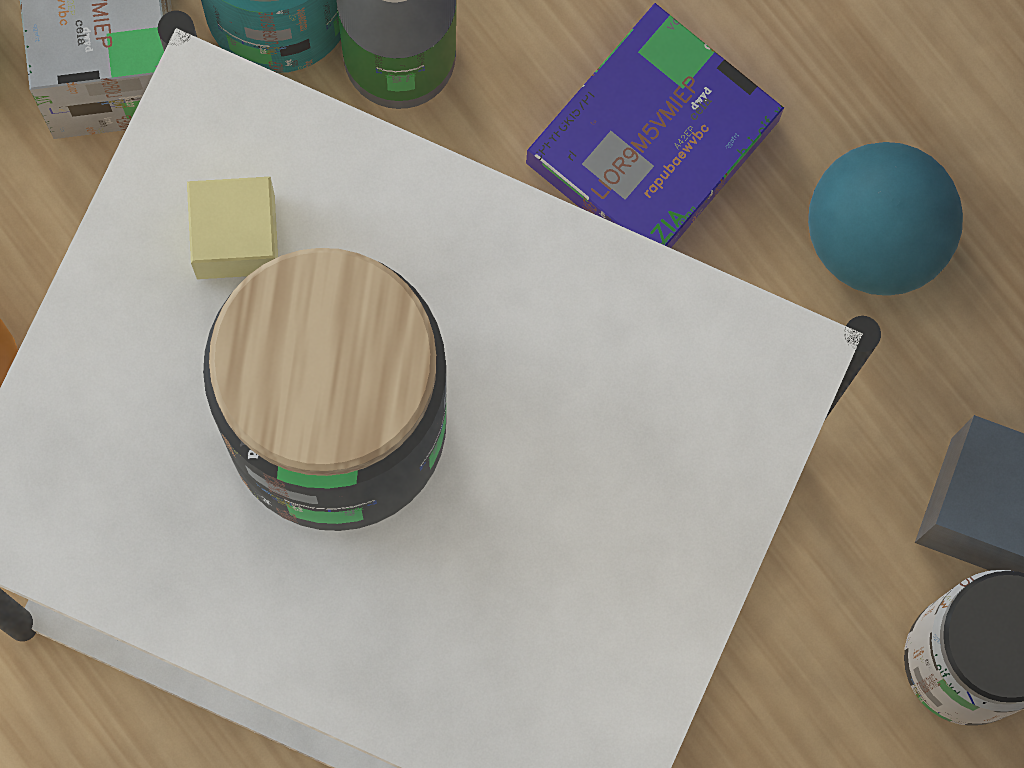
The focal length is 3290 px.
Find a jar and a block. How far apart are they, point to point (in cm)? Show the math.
Jar: pixel (328, 388), depth ≈ 110.5 cm
Block: pixel (231, 226), depth ≈ 122.5 cm
Difference across the image ≈ 7.4 cm
Depth difference = 122.5 − 110.5 = 12.0 cm
Distance = √(difference across the image² + depth difference²) = √(7.4² + 12.0²) = 14.1 cm
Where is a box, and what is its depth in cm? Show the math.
Location: (654, 131)
Edges: (588, 79), (719, 190)
Span in the image = √((719 − 588)² + (190 − 79)²) = 172 px
Physical span ≈ 8.1 cm
Distance = focal length × physical span ÷ span in the image = 3290 × 8.1 ÷ 172 = 154.9 cm
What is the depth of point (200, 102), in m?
1.26
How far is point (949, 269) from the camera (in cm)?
156.1
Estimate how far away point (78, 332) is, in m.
1.25
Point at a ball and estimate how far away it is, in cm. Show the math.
Location: (885, 218)
Edges: (831, 164), (939, 272)
Span in the image = √((939 − 831)² + (272 − 164)²) = 153 px
Physical span ≈ 7.0 cm
Distance = focal length × physical span ÷ span in the image = 3290 × 7.0 ÷ 153 = 150.5 cm
